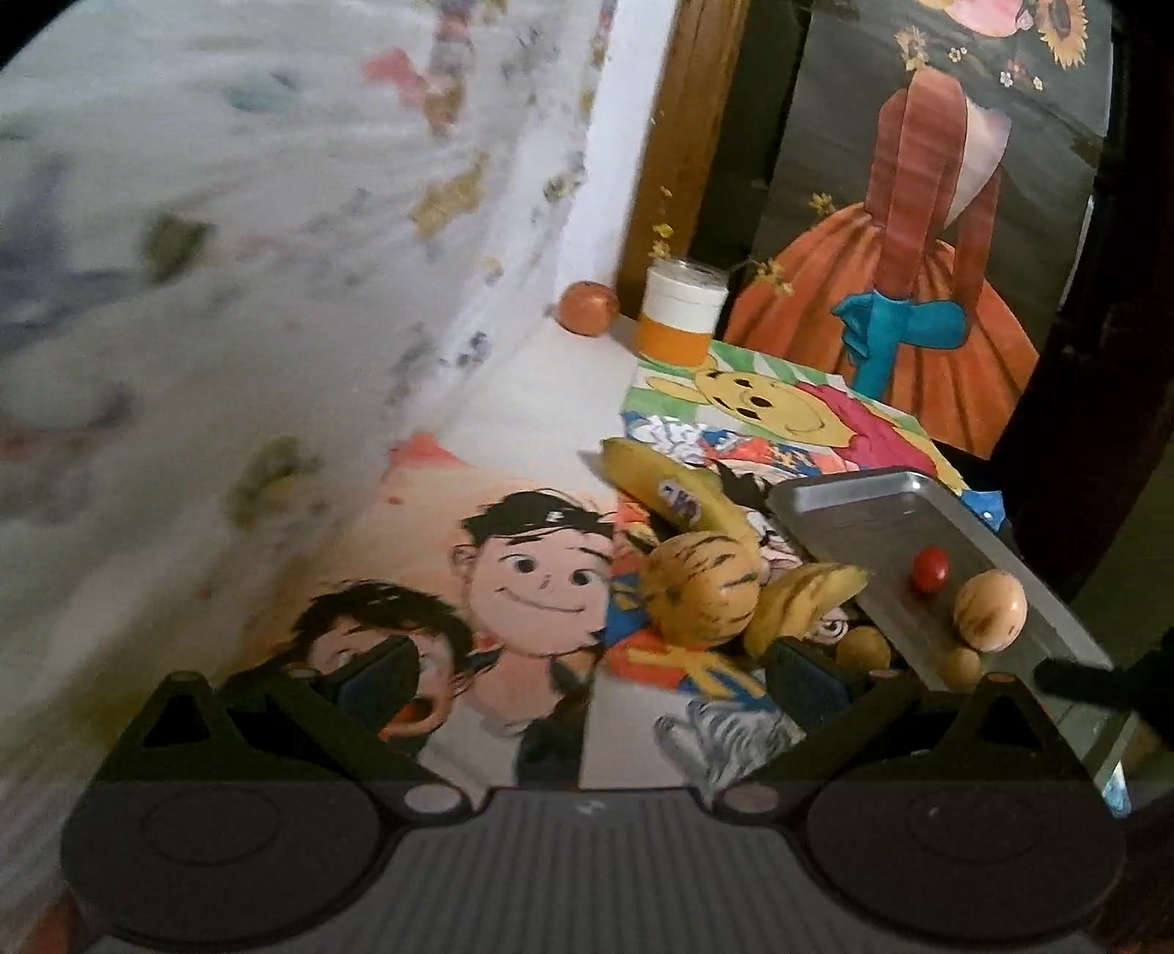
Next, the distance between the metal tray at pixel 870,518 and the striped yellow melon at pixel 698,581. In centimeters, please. 23.1
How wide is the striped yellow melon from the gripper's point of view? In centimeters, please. 5.2
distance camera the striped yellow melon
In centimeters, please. 21.5
